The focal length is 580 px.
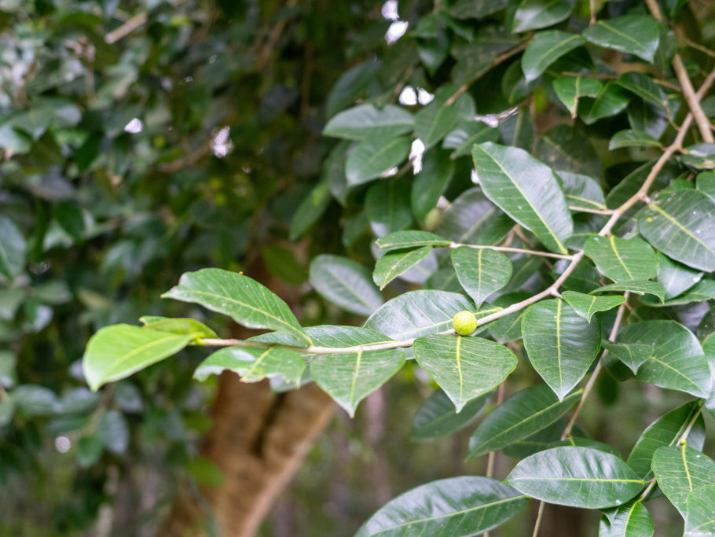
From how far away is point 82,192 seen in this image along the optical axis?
120 centimetres

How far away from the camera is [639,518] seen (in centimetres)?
40

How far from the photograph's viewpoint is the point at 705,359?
400 millimetres

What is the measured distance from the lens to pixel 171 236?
1.19m

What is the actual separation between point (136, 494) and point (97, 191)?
185cm

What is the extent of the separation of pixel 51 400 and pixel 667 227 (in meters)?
1.13

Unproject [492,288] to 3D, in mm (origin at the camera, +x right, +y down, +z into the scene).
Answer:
(99, 14, 424)

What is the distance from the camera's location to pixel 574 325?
0.41 meters

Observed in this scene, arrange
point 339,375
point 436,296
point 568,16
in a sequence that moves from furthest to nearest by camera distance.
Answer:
point 568,16 > point 436,296 > point 339,375

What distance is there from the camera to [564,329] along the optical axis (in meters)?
0.41

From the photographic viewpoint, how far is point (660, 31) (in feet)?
1.98

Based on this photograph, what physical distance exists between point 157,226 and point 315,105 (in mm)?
428

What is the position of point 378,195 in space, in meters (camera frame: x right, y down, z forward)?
(0.03, -0.09, 0.74)

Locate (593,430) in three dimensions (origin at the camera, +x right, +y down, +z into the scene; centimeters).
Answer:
(171, 117, 418)

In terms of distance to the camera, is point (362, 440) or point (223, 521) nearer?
point (223, 521)

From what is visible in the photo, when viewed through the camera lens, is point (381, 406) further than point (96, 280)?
Yes

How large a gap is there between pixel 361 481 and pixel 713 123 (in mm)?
7483

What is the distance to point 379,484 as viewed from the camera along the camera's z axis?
21.0ft

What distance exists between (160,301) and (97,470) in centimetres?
60

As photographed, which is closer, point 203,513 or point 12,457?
point 12,457

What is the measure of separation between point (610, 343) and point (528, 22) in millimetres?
392

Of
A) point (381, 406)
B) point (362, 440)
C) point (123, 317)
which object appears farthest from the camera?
point (381, 406)

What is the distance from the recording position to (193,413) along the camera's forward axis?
1496 millimetres
